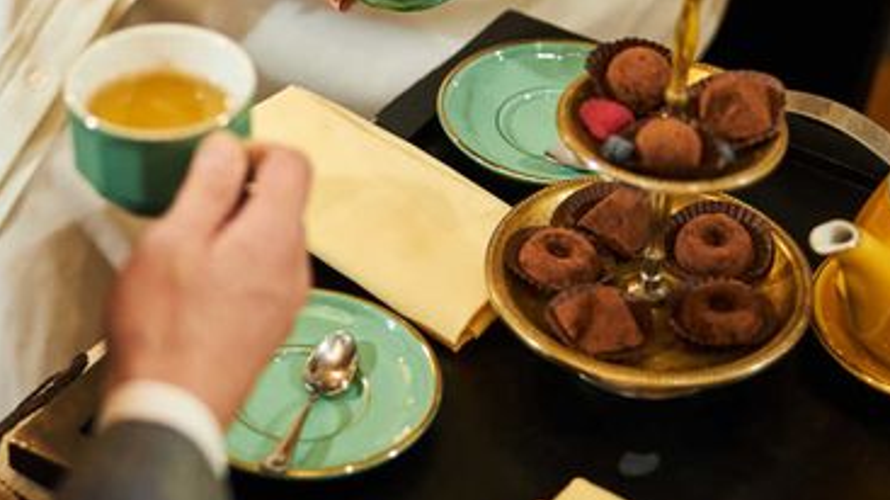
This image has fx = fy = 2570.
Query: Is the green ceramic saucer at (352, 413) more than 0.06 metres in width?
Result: Yes
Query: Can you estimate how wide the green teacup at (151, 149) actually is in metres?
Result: About 0.09 metres
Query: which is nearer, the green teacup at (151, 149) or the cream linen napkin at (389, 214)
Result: The green teacup
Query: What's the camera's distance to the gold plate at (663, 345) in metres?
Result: About 1.38 metres
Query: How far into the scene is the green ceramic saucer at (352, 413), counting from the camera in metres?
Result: About 1.36 metres
